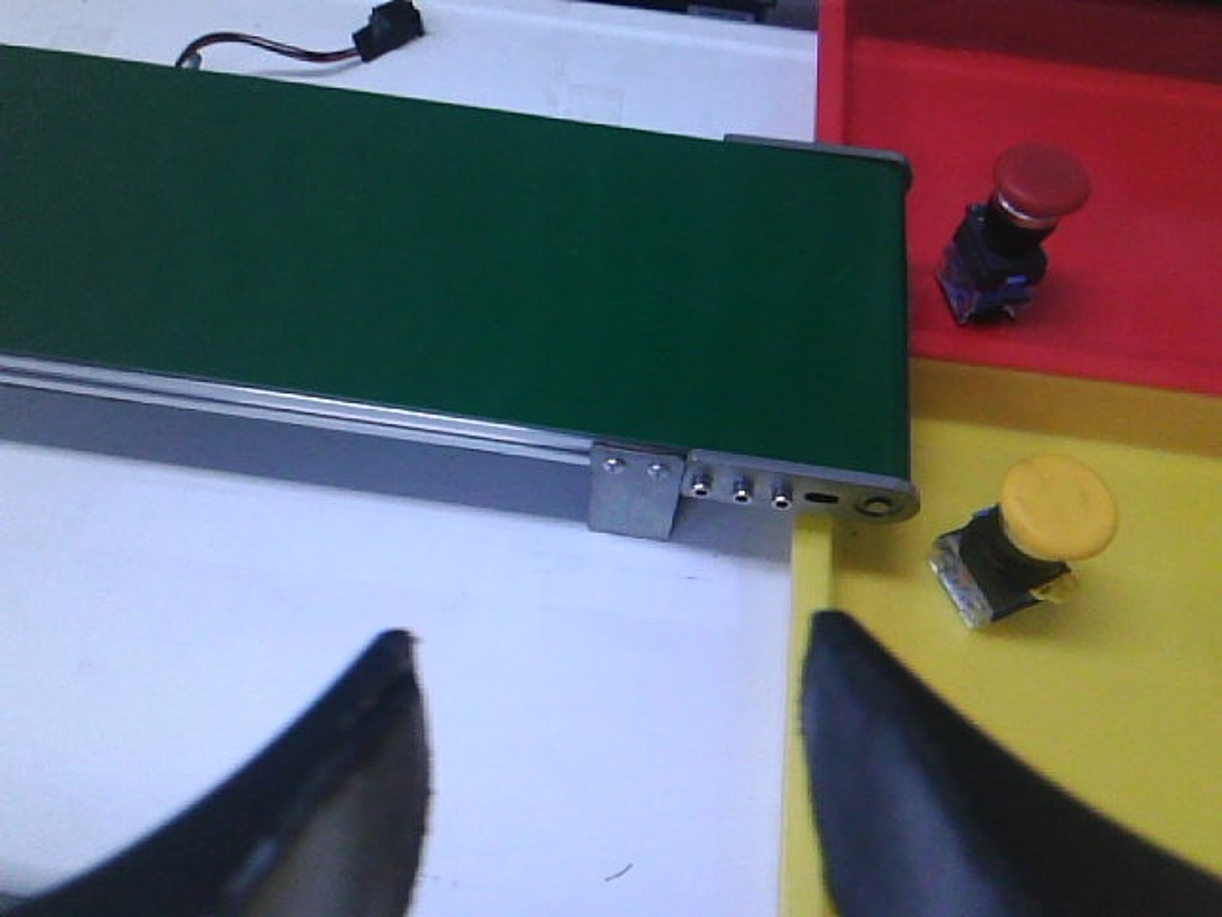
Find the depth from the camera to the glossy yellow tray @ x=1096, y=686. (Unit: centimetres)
35.9 centimeters
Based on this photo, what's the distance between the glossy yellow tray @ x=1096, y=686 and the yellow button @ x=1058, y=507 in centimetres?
9.1 centimeters
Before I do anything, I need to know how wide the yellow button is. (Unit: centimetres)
3.7 centimeters
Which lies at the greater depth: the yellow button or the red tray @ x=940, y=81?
the red tray
